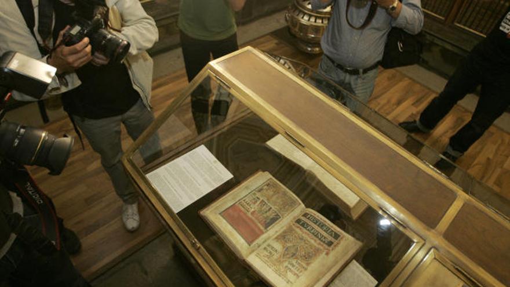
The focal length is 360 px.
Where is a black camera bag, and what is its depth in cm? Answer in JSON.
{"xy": [401, 49], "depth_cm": 245.4}
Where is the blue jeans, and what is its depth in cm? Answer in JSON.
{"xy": [113, 146], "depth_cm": 228.7}
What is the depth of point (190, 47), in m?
2.709
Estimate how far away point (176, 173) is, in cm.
190.4
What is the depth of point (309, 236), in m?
1.656
